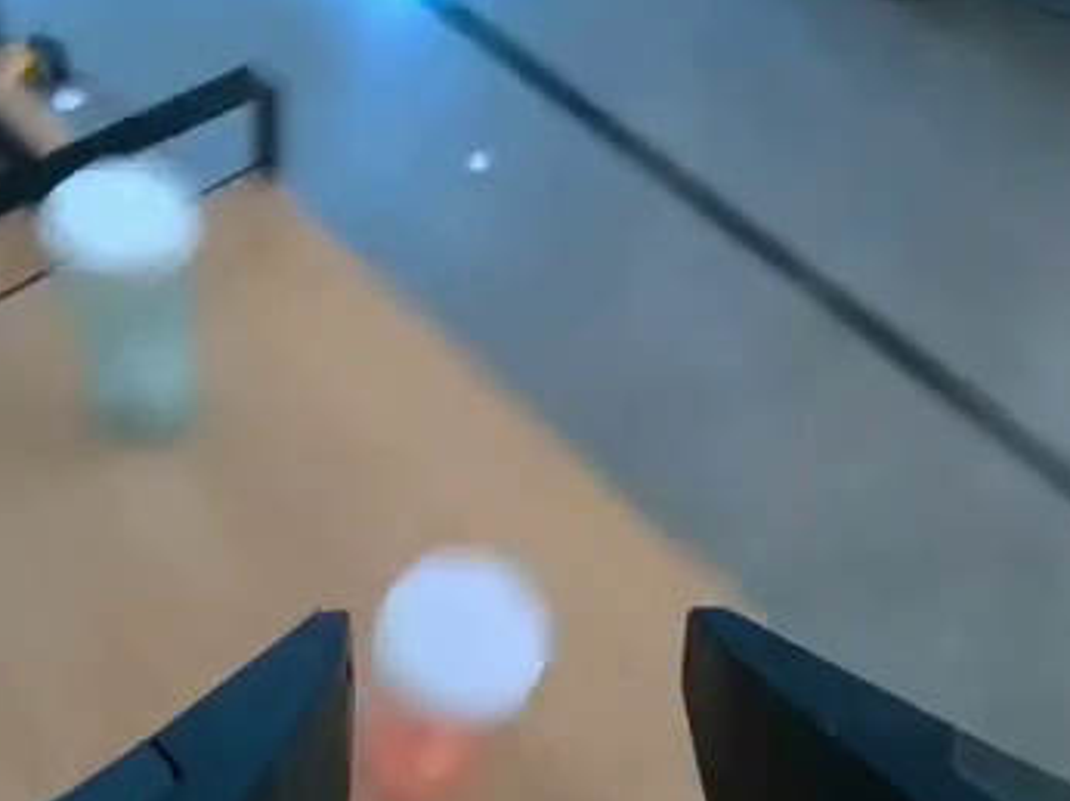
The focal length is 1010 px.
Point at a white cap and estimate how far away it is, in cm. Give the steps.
Pixel: (465, 620)
Endpoints: (429, 713), (498, 557)
Size in the image = sqrt((498 - 429)^2 + (713 - 557)^2) = 171 px
True size: about 2.7 cm
Depth = focal length * true size / size in the image = 1010 * 2.7 / 171 = 15.9 cm
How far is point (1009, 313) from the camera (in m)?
1.836
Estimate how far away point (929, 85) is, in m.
2.178
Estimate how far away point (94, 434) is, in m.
0.233
